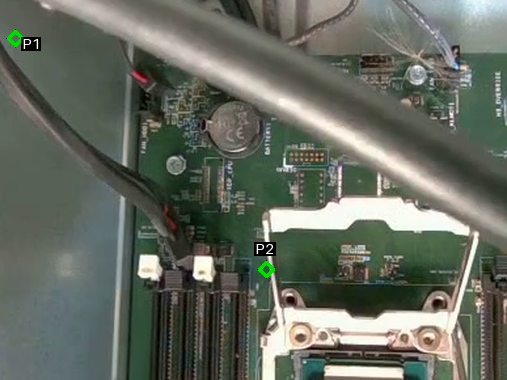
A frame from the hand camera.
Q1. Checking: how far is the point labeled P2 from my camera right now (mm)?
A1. 200 mm

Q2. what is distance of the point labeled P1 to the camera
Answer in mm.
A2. 143 mm

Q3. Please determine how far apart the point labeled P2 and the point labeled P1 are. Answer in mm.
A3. 113 mm

